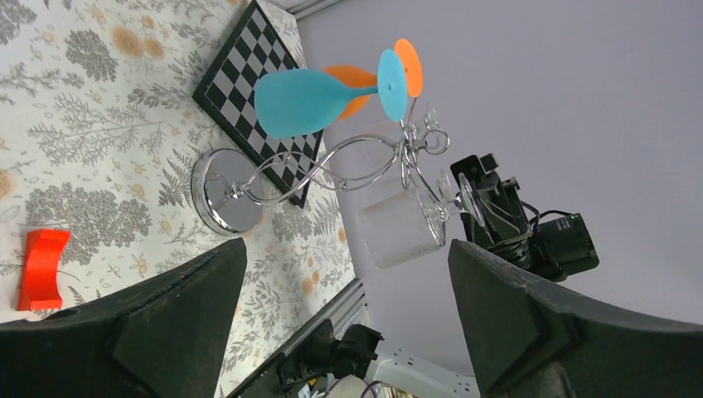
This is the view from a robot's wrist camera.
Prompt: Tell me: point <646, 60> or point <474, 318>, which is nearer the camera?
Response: Point <474, 318>

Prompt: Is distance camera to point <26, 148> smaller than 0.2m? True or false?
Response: False

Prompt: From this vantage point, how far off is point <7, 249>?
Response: 0.33m

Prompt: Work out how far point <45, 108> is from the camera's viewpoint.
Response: 0.38m

